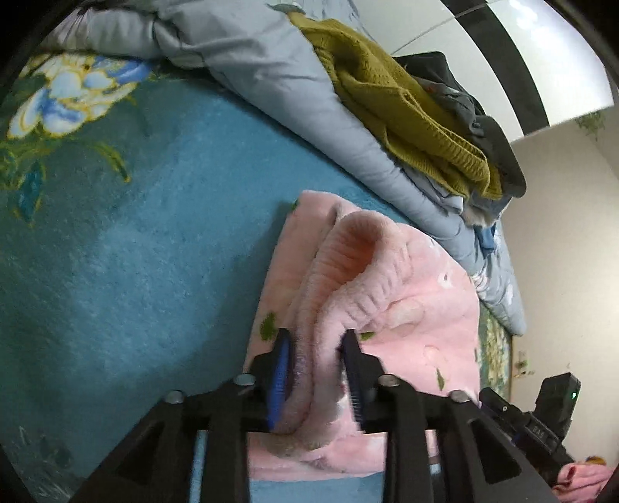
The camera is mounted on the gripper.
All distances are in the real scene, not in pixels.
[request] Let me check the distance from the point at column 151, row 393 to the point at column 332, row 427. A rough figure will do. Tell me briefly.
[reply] approx 11 cm
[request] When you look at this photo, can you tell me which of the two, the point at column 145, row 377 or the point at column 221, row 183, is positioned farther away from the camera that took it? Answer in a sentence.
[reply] I think the point at column 221, row 183.
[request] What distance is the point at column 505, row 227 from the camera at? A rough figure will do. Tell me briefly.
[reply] 127 cm.
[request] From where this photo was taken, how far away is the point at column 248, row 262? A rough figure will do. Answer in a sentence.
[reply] It's 17 cm away.
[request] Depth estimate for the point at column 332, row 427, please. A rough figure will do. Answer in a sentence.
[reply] It's about 10 cm away.
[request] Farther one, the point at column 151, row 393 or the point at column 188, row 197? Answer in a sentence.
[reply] The farther one is the point at column 188, row 197.
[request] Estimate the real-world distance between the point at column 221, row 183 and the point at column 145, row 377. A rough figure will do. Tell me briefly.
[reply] ~15 cm
